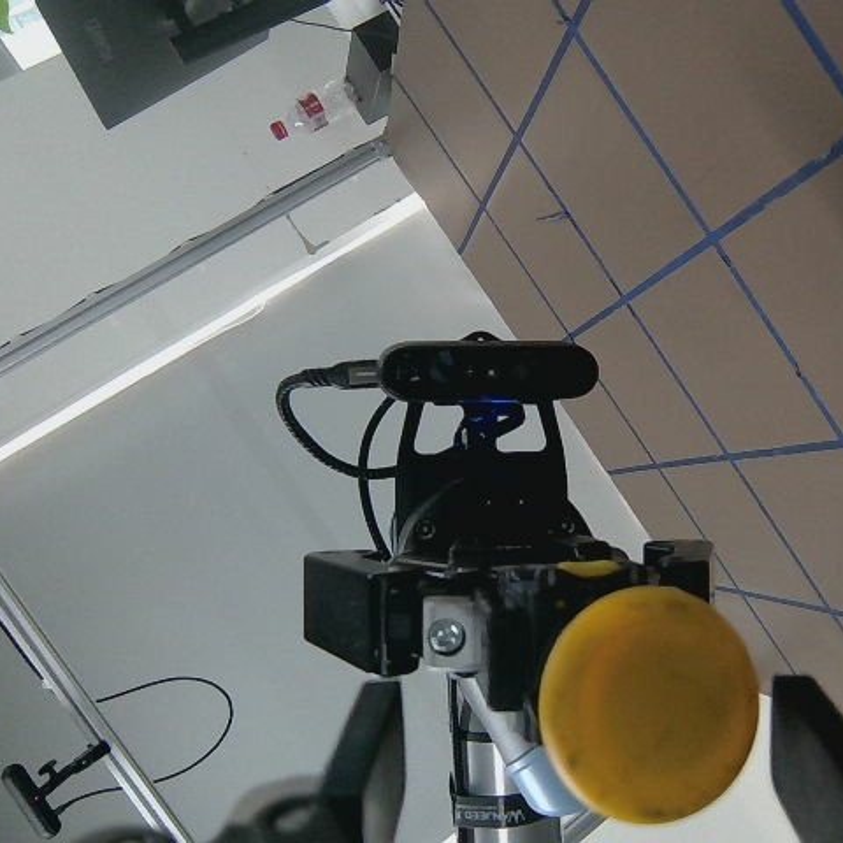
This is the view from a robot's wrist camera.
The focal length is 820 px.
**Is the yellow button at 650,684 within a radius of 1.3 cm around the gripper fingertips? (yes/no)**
No.

